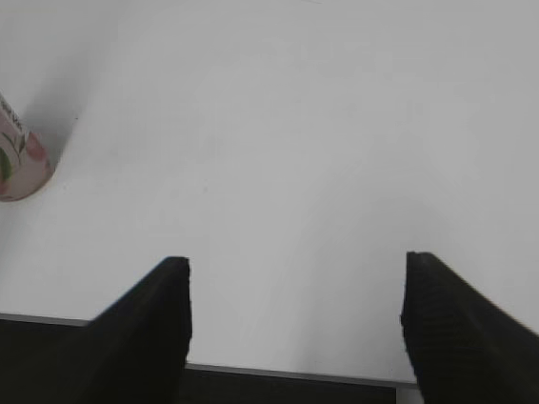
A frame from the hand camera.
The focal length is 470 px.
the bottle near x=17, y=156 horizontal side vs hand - left
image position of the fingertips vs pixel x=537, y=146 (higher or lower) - lower
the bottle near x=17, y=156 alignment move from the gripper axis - left: 23.0 cm and down: 6.3 cm
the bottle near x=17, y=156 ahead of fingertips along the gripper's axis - 27.8 cm
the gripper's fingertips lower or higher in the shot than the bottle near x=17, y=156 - lower
